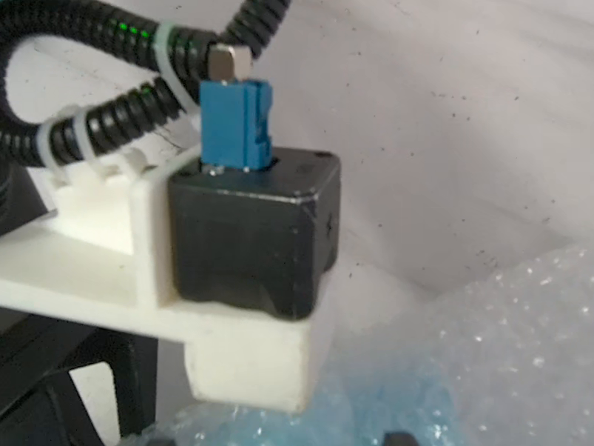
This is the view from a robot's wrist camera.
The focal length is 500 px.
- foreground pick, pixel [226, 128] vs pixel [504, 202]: pixel [226, 128]
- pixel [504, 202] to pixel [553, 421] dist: 9.1 cm
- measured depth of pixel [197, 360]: 10.6 cm
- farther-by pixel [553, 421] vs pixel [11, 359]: 8.7 cm
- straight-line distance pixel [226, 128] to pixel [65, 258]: 5.0 cm
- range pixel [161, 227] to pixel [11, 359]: 5.3 cm
